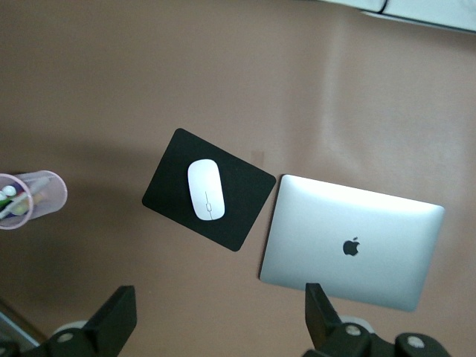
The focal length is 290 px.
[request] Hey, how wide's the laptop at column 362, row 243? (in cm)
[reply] 20.9 cm.
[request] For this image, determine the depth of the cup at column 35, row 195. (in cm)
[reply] 47.2 cm.
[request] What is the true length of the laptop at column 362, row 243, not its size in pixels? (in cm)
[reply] 30.2 cm.
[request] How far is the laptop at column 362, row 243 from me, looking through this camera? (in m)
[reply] 0.530 m.
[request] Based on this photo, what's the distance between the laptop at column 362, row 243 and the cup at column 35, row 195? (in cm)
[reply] 57.5 cm.
